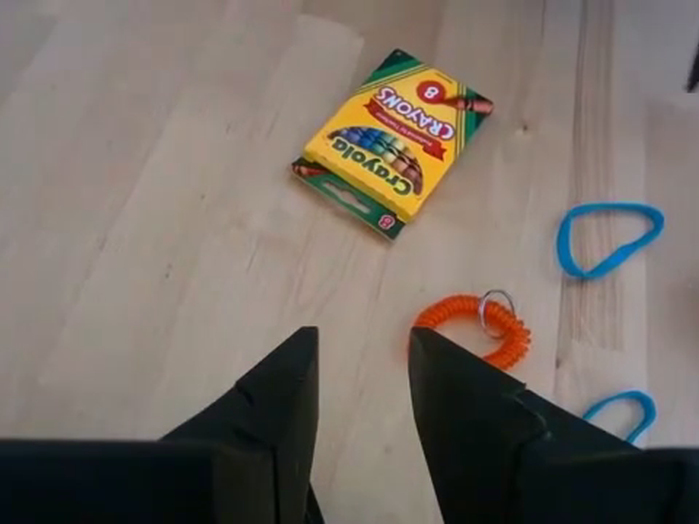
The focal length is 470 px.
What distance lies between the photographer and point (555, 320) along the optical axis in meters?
0.250

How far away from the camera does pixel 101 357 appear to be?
8.31 inches

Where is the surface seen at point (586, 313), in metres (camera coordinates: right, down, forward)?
(0.124, 0.027, 0.255)

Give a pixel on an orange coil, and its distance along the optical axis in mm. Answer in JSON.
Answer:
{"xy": [475, 328], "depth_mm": 241}

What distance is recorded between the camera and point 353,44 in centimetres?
30.9

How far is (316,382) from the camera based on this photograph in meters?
0.089

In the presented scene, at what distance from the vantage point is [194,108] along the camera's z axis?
0.272 meters

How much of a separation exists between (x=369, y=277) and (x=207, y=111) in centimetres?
13.7

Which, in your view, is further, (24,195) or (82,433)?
(24,195)

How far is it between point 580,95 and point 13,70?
1.160 feet

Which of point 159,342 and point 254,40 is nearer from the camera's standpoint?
point 159,342

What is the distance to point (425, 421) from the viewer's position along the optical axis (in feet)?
0.305

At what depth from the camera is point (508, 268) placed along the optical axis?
258mm

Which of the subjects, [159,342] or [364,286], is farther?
[364,286]

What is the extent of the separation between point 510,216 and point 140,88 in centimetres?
22.9

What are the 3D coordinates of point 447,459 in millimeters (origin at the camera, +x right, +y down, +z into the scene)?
(17, 34, 82)

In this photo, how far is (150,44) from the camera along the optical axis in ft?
0.943

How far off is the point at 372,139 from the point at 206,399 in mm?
163
